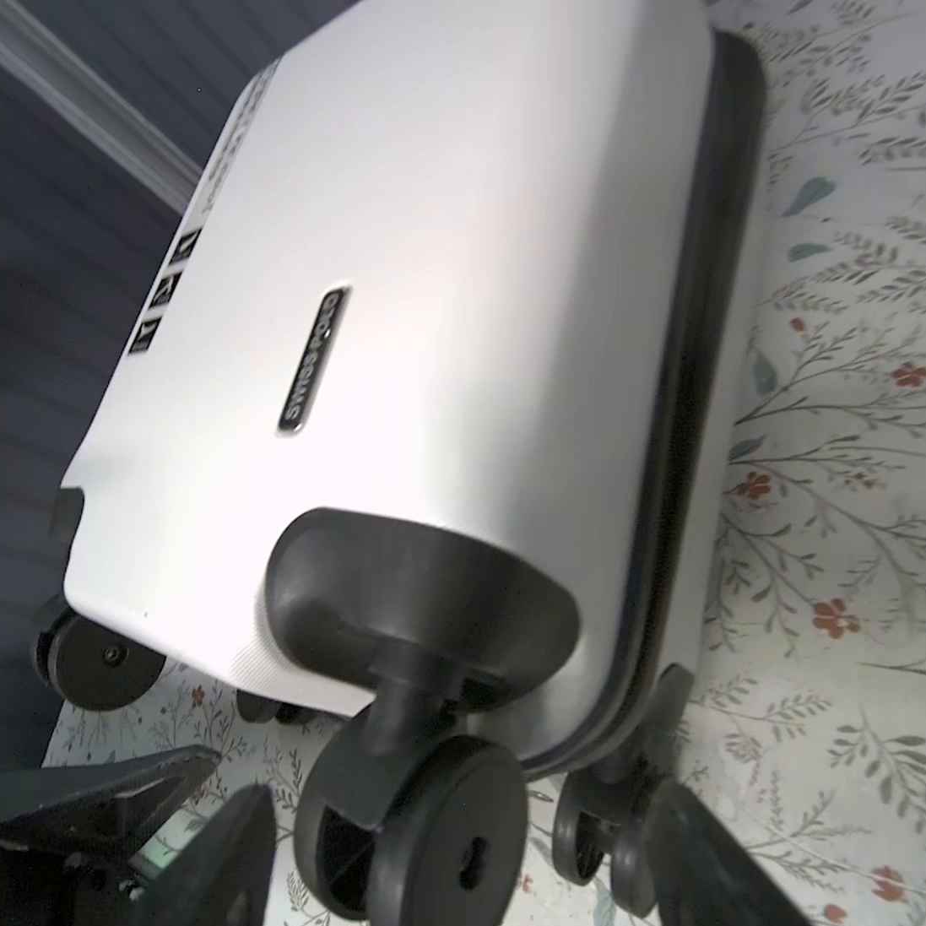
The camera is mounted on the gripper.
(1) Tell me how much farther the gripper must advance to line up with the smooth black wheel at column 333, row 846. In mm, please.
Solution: 33 millimetres
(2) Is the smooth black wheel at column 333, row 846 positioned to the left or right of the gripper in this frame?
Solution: Left
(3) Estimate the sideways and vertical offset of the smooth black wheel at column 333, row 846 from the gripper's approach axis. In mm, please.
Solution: 33 millimetres to the left, 57 millimetres down
